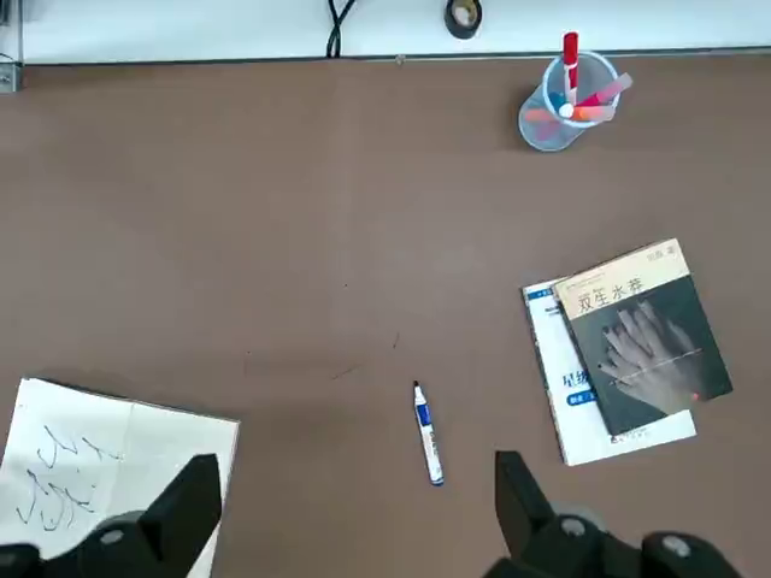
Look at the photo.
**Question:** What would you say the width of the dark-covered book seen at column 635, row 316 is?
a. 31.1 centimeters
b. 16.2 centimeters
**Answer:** b

